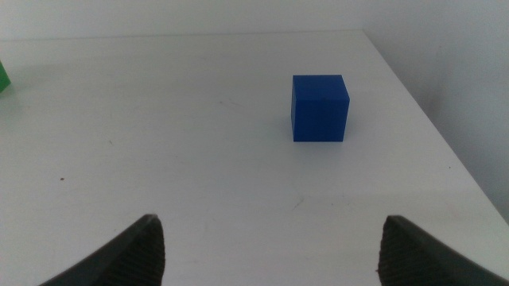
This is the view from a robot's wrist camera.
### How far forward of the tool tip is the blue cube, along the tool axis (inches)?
Ignoring sideways offset, the blue cube is ahead of the fingertips along the tool axis by 9.3 inches.

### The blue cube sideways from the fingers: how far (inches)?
In the left-right direction, the blue cube is displaced from the claw by 2.2 inches to the right.

